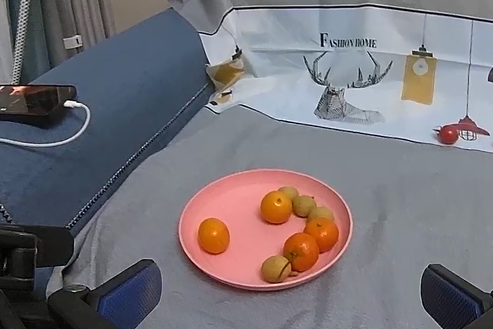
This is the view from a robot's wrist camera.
Operator: camera to the large orange near x=300, y=248 distance pls
I need it in centimetres. Leave out the unit.
Robot: 41.0
Operator: Give me the width of the large orange near x=300, y=248, please. I need it in centimetres. Leave out the unit.
Robot: 3.4
Operator: Estimate the distance between the camera and the black phone near x=38, y=105. I need it in centimetres. Leave out the unit.
Robot: 41.0
Operator: The blue armrest near x=142, y=81 — depth (centimetres)? Leave out the unit.
Robot: 57.6
Operator: Depth reading at the round pink plate near x=231, y=200 (centimetres)? Leave out the unit.
Robot: 51.3
